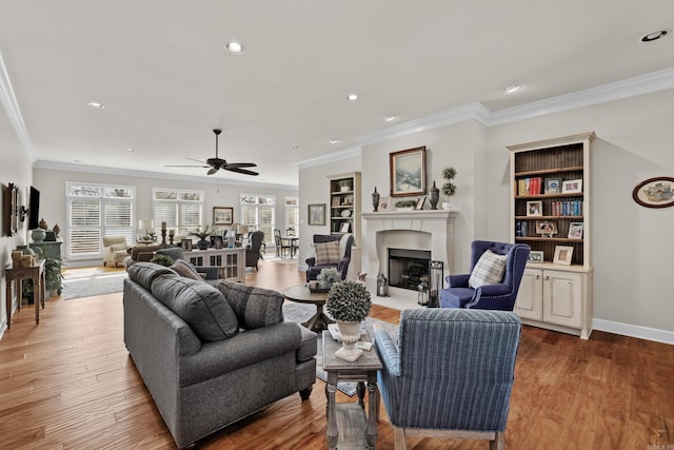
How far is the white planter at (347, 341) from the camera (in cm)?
165.9
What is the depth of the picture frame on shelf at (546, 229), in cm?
403.9
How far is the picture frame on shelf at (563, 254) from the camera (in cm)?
382.5
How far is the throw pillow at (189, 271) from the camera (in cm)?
297.3
